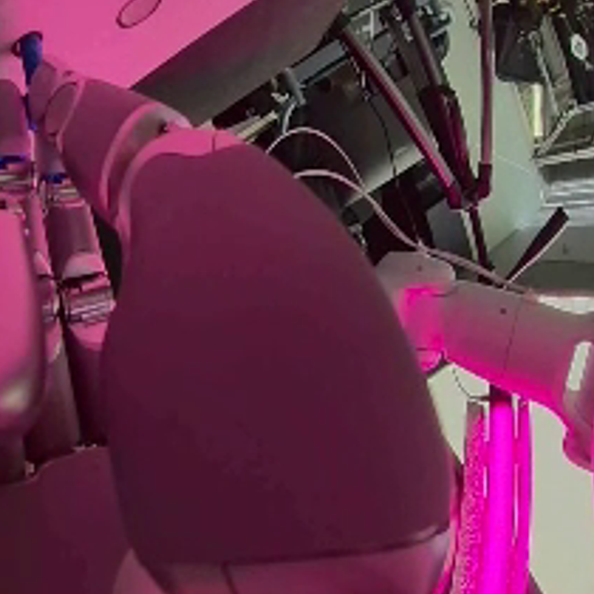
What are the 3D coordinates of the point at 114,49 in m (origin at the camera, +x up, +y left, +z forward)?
(0.096, 0.083, 0.151)

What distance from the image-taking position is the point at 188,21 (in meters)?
0.187

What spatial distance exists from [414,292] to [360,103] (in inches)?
48.62

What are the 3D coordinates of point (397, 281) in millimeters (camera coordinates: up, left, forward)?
(14, -133, 515)

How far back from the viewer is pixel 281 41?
0.410 metres

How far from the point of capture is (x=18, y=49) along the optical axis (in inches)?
3.70

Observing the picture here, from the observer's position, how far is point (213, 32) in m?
0.241

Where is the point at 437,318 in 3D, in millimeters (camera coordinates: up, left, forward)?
(-25, -179, 491)

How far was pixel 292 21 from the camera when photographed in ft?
1.166

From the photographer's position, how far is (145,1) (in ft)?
0.435

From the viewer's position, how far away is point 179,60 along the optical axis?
24.6 cm

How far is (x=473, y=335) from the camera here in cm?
47.1

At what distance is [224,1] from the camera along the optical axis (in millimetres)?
198
